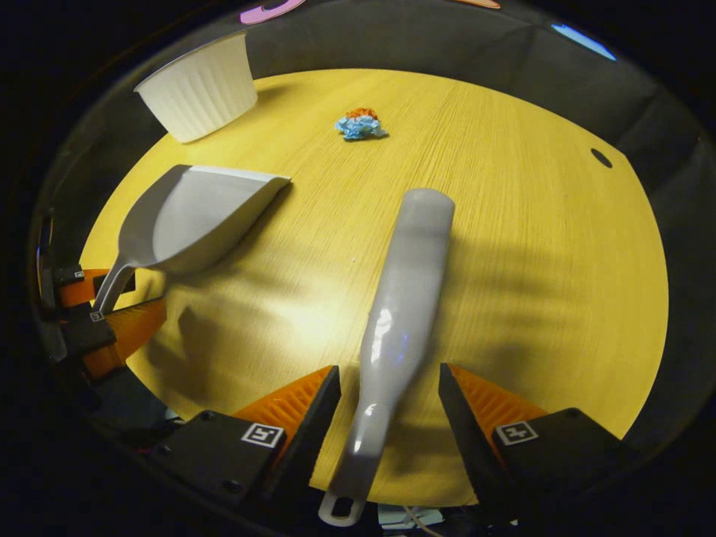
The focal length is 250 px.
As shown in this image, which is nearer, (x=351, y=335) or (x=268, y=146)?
(x=351, y=335)

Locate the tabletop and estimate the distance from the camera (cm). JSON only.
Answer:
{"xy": [546, 246], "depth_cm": 16.7}

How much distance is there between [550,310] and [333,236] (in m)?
0.187

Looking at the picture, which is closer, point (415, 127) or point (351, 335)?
point (351, 335)

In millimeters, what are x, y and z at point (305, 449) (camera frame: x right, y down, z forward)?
(-24, 80, 70)

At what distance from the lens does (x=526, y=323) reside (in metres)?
0.148

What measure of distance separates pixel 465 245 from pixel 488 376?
11.3cm

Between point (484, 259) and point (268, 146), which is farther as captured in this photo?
point (268, 146)

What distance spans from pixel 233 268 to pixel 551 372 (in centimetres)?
28.1

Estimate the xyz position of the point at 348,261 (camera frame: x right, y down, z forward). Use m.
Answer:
(-0.007, -0.006, 0.182)

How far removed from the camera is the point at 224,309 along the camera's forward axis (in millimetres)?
182

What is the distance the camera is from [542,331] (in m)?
0.144

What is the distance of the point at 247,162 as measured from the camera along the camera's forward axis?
0.798ft

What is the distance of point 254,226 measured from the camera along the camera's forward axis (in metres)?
0.205

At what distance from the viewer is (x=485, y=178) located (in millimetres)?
198

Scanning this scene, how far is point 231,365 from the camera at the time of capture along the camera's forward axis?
0.540 feet

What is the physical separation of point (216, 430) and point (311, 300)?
124mm

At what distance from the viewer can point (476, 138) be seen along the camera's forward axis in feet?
0.724
